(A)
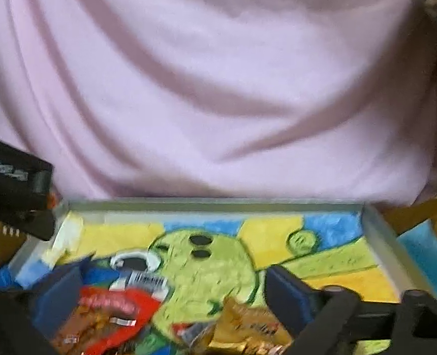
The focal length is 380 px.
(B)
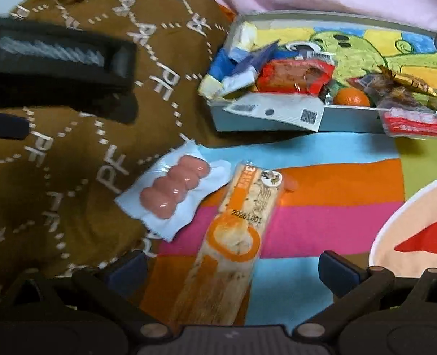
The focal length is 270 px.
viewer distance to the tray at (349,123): 21.6 cm
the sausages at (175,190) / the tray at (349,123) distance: 16.2 cm
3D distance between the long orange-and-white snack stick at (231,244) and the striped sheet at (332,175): 10.7 cm
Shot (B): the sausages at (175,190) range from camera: 20.4 cm
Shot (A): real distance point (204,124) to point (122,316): 24.8 cm
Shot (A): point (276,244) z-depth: 38.3 cm
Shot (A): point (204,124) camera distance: 43.6 cm
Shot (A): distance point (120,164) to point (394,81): 38.0 cm
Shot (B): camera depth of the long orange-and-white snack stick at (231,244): 15.6 cm
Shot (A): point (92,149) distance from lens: 42.2 cm
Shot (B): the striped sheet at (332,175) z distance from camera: 20.4 cm
